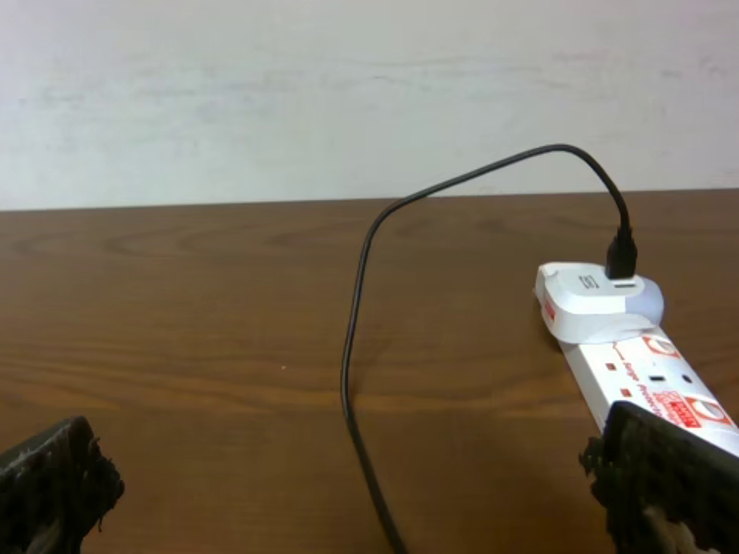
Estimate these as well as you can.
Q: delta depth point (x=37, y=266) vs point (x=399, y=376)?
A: 16.0 cm.
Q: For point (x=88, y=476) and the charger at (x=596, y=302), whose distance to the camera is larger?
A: The charger at (x=596, y=302).
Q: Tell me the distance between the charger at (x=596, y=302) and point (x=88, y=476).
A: 31.4 cm.
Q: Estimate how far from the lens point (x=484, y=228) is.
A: 51.8 cm.
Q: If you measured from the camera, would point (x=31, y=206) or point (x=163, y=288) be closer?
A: Point (x=163, y=288).
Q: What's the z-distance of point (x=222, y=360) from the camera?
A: 36.2 cm.
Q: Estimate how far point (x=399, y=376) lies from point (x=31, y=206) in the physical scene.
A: 57.9 cm.
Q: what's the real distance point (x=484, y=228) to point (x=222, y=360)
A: 29.5 cm.
